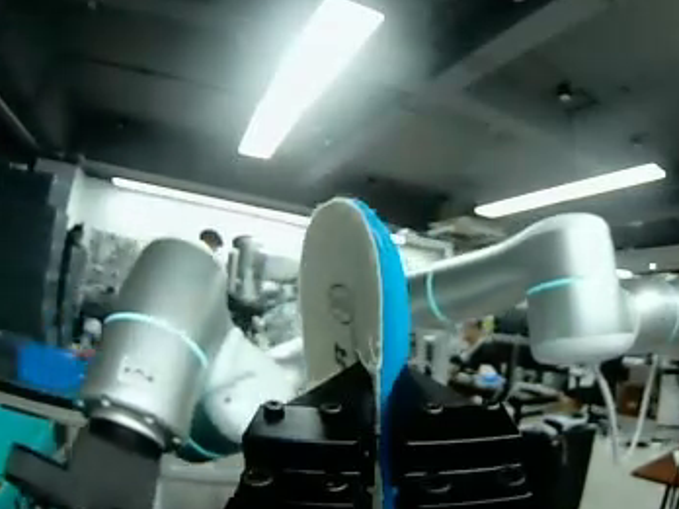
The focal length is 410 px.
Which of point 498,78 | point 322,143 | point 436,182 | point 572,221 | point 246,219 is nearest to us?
point 572,221

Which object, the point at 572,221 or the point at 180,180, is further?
the point at 180,180

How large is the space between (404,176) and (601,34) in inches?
132.35

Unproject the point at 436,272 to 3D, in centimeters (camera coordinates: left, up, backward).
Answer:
(-13.8, -2.6, -58.0)

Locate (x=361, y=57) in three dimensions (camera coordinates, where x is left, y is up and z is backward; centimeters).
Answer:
(-16.0, 159.8, -308.6)

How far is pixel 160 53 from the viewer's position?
332.7 centimetres

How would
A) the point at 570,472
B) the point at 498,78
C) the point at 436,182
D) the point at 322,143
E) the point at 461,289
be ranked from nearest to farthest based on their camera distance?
the point at 461,289, the point at 570,472, the point at 498,78, the point at 322,143, the point at 436,182

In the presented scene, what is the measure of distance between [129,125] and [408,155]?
3.77m

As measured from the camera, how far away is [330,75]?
210.6 centimetres

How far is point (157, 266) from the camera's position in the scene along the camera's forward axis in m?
0.33

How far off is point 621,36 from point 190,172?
5.44 metres

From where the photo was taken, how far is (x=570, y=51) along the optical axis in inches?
98.33

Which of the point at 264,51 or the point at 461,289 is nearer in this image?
the point at 461,289

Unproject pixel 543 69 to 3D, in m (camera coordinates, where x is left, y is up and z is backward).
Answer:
(-1.637, 1.493, -2.805)

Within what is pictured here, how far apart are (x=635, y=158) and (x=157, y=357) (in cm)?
522.7

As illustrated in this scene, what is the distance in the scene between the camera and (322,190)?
6.00m

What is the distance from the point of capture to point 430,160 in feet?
15.74

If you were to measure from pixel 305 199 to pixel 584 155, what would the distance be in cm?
387.0

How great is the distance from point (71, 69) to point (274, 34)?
2687 millimetres

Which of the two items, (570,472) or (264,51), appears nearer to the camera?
(570,472)

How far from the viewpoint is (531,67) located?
281.3 cm

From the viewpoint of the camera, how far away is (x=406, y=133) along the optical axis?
4236 millimetres

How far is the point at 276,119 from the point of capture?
2708 millimetres
